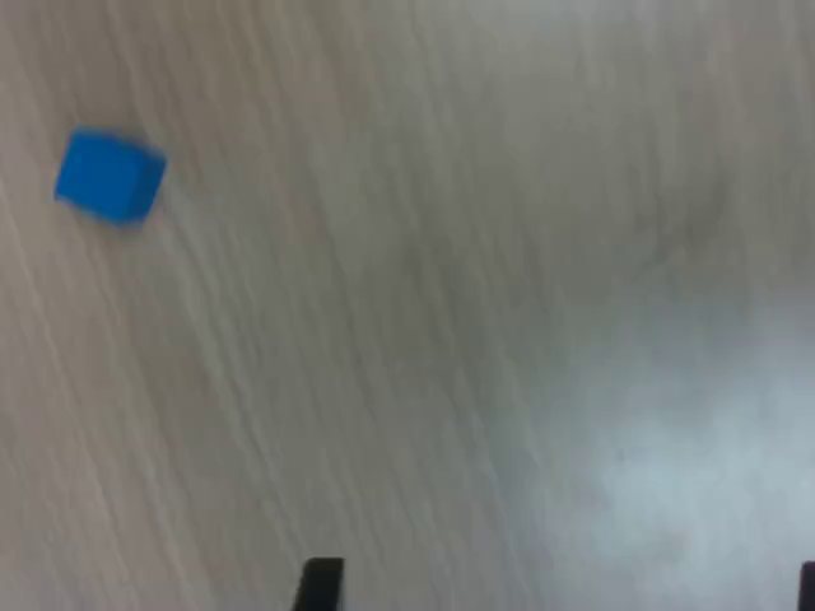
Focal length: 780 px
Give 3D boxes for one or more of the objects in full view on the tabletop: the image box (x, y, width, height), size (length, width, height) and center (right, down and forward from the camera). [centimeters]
1. blue cube: [55, 129, 112, 95]; [2.7, 2.7, 2.7]; [-10.3, -4.7, 27.9] cm

